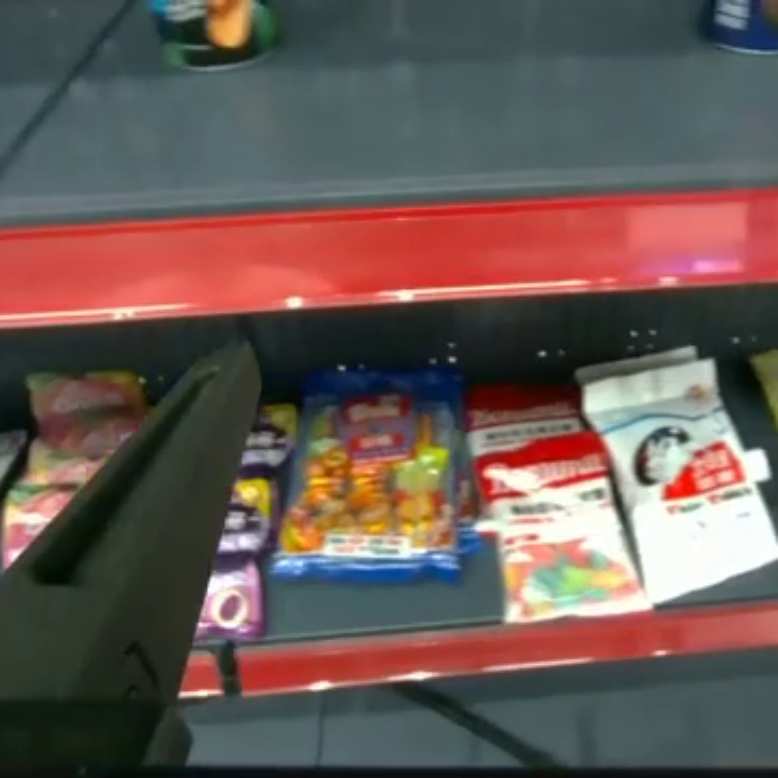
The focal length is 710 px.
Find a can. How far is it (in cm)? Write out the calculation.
Position in the image: (221, 42)
Edges: (158, 34), (277, 34)
Size in the image = 277 − 158 = 119 px
Actual size ≈ 6.4 cm
Depth = focal length × actual size / size in the image = 710 × 6.4 / 119 = 38.2 cm
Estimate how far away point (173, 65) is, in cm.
41.0
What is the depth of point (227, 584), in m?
0.615
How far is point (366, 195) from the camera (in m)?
0.304
